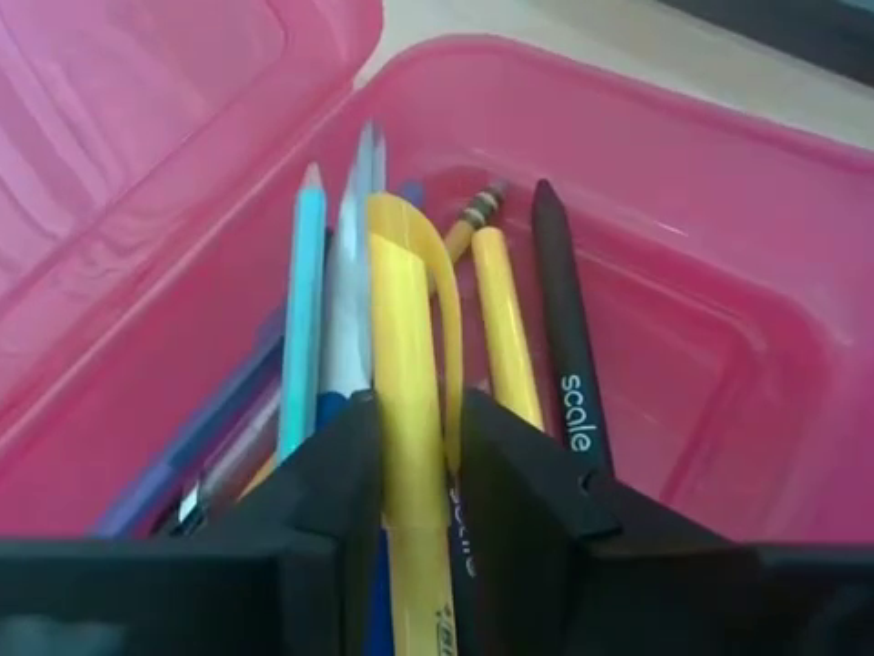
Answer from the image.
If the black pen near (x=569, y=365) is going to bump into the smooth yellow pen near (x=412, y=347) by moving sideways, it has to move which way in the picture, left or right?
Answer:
left
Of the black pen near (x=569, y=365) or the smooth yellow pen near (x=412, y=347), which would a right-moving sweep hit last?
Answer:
the black pen
